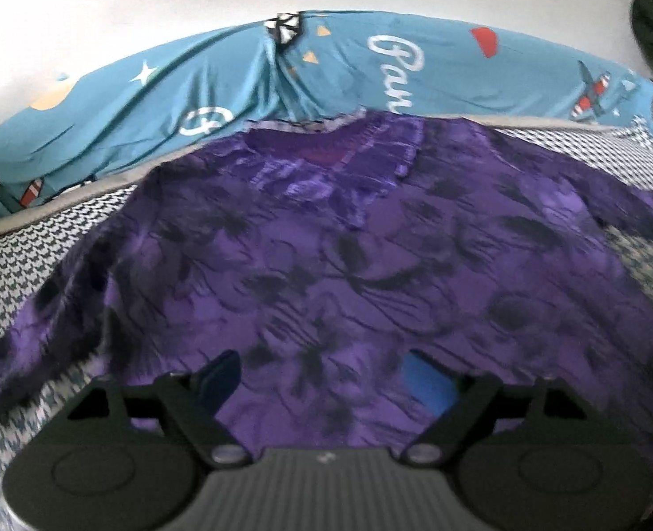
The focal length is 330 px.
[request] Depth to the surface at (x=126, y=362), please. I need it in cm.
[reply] about 20.1 centimetres
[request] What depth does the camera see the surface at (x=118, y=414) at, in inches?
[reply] about 2.7 inches
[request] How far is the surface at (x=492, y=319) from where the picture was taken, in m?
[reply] about 0.217 metres
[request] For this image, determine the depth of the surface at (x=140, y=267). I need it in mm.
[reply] about 249 millimetres
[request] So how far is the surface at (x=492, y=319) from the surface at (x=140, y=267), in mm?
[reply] about 276 millimetres
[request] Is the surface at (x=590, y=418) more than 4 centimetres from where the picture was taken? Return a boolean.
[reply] true
